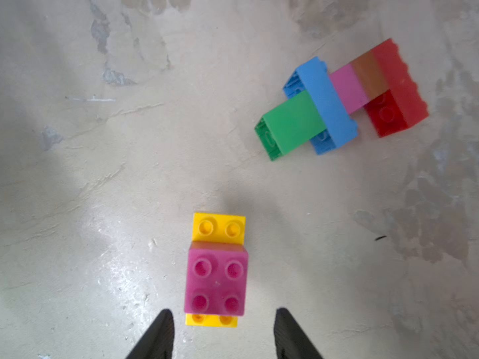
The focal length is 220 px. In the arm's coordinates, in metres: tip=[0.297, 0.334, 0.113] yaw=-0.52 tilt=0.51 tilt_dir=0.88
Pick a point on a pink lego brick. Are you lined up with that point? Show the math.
Pink lego brick: pixel (217, 262)
Going straight down, the gripper lands at: (220, 295)
Offset right in the picture ≈ -0.002 m
Offset up in the picture ≈ 0.017 m
Picture right, in the arm's axes = (cos(yaw), sin(yaw)) = (cos(-0.52), sin(-0.52)) = (0.868, -0.497)
Picture up, in the arm's axes = (-sin(yaw), cos(yaw)) = (0.497, 0.868)
Move = offset right · picture right + offset up · picture up = -0.002 · (0.868, -0.497) + 0.017 · (0.497, 0.868) = (0.007, 0.016) m
New position = tip + move = (0.297, 0.334) + (0.007, 0.016) = (0.304, 0.350) m
Distance to move = √(0.007² + 0.016²) = 0.017 m
Lined up (within 0.02 m)? 0.017 < 0.02, so yes
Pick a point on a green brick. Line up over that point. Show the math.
Green brick: pixel (293, 122)
Going straight down, the gripper lands at: (220, 295)
Offset right in the picture ≈ 0.055 m
Offset up in the picture ≈ 0.107 m
Picture right, in the arm's axes = (cos(yaw), sin(yaw)) = (cos(-0.52), sin(-0.52)) = (0.868, -0.497)
Picture up, in the arm's axes = (-sin(yaw), cos(yaw)) = (0.497, 0.868)
Move = offset right · picture right + offset up · picture up = 0.055 · (0.868, -0.497) + 0.107 · (0.497, 0.868) = (0.101, 0.066) m
New position = tip + move = (0.297, 0.334) + (0.101, 0.066) = (0.398, 0.400) m
Distance to move = √(0.101² + 0.066²) = 0.121 m
Lined up before the move (within 0.02 m)? 0.121 ≥ 0.02, so no
